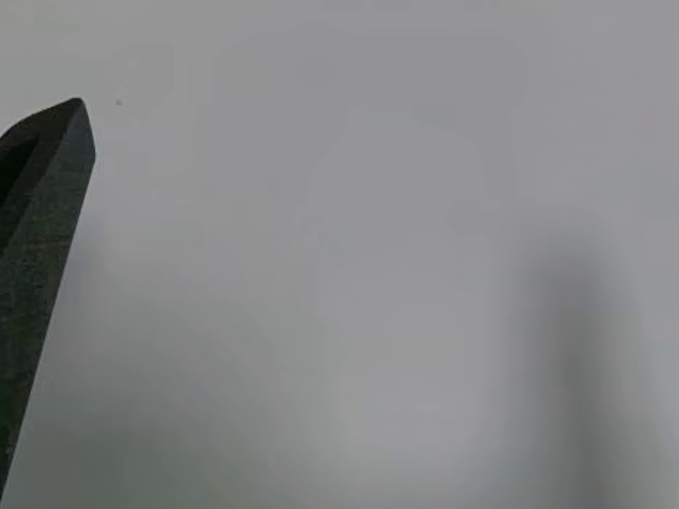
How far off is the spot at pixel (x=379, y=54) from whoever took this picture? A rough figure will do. It's 211 mm away.
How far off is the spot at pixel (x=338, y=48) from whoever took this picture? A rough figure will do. It's 211 mm away.
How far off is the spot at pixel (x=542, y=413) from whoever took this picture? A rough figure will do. It's 174 mm away.
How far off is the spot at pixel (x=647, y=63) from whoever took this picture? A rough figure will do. It's 213 mm away.
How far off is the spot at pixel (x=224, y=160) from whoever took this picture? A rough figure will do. It's 196 mm away.
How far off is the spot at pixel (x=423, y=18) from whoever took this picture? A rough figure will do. It's 216 mm away.
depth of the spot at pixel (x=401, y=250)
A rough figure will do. Around 188 mm.
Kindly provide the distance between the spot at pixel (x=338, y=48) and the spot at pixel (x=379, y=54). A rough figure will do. Roughly 9 mm in a straight line.
